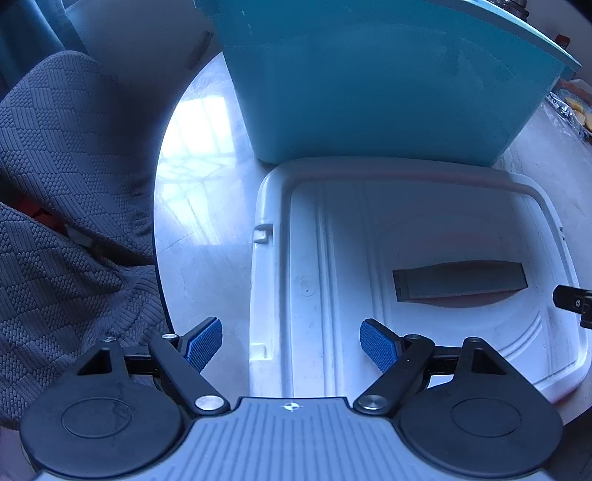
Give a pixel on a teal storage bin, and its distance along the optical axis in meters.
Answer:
(370, 81), 0.157 meters

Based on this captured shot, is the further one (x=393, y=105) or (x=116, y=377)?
(x=393, y=105)

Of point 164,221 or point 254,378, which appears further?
point 164,221

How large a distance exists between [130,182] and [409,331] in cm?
69.7

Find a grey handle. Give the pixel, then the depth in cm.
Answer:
(459,281), 18.9 cm

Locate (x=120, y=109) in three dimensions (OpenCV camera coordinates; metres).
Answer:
(-0.464, -0.390, 0.559)

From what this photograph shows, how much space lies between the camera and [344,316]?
0.183m

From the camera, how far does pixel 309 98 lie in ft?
0.568

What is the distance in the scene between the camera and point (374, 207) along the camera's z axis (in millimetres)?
218

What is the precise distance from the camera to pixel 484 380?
0.060 m

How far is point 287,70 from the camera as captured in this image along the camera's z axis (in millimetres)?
150

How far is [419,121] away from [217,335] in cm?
21.0

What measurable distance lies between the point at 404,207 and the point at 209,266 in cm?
16.4

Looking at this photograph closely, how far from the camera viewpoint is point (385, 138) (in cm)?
21.0

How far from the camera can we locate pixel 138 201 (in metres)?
0.609

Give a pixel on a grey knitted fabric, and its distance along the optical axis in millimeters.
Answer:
(62, 207), 406 millimeters

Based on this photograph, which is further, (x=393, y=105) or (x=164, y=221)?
(x=164, y=221)

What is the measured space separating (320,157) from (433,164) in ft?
0.356

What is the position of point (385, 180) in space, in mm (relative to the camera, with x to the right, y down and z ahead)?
(80, -65, 228)

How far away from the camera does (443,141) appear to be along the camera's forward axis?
20.7 centimetres

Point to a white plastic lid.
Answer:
(370, 229)
